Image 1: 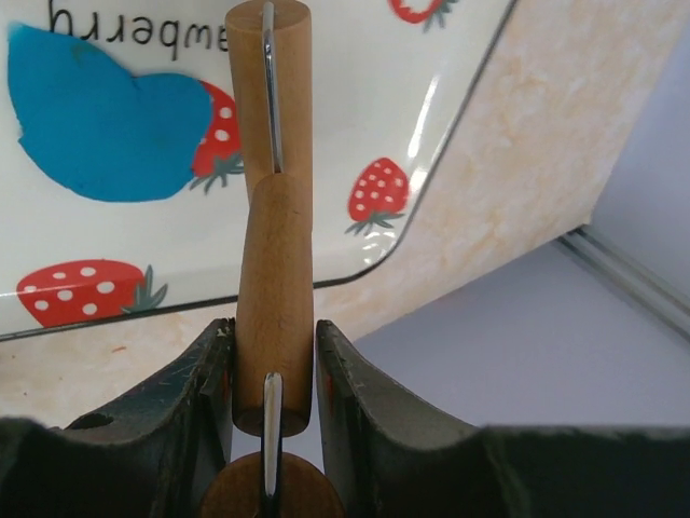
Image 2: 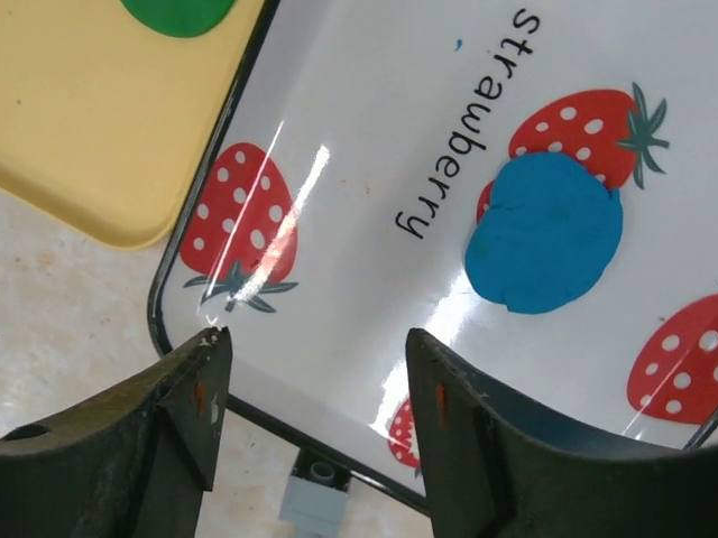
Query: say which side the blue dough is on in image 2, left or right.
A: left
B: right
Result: B
